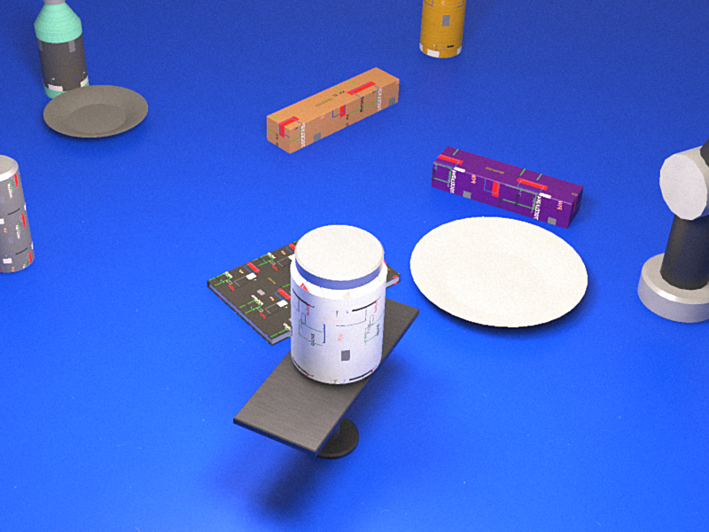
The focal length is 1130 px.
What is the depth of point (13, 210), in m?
1.259
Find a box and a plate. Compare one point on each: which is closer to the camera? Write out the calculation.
Box: pixel (507, 186), depth ≈ 141.8 cm
Plate: pixel (96, 111), depth ≈ 159.3 cm
Depths: 141.8 < 159.3
Closer: box
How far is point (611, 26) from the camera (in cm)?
186.7
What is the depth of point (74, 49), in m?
1.584
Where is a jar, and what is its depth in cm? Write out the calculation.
Location: (338, 304)
Opposite edges: (338, 225), (338, 383)
Apparent size = 383 - 225 = 158 px
Real size ≈ 14.3 cm
Depth = focal length · real size / apparent size = 1130 · 14.3 / 158 = 102.3 cm
